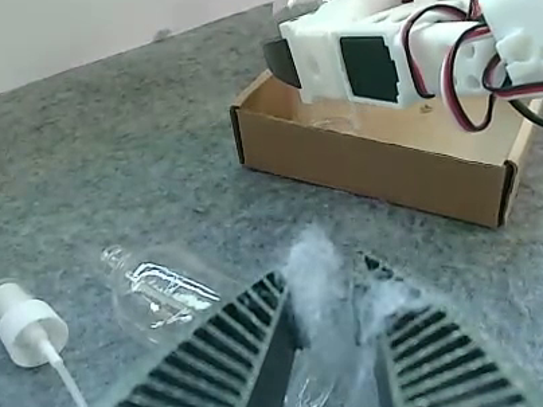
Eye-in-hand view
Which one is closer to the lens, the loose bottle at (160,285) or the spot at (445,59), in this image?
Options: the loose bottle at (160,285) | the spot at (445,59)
the spot at (445,59)
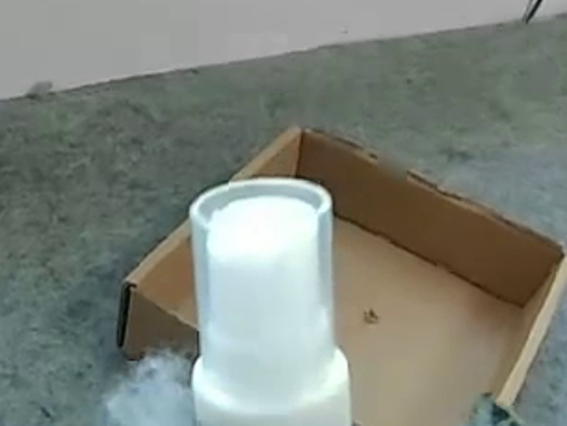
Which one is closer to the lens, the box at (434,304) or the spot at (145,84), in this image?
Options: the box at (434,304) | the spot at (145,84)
the box at (434,304)
